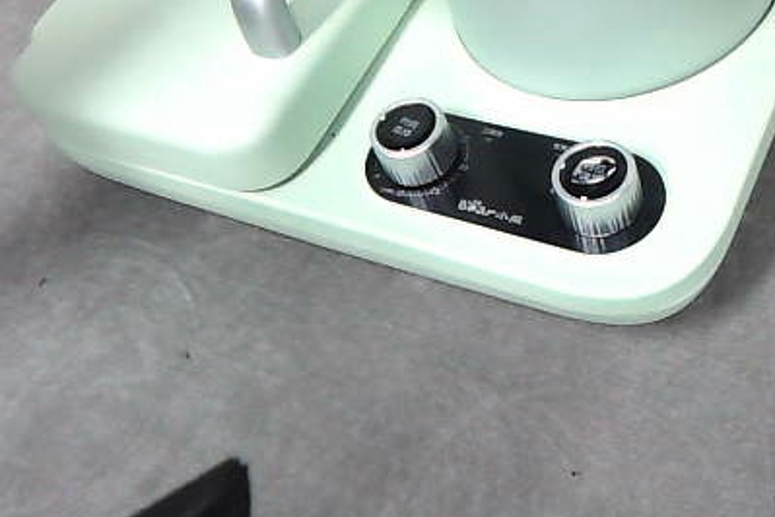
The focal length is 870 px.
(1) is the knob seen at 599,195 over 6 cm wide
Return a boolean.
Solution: False
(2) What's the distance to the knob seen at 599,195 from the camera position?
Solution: About 32.9 cm
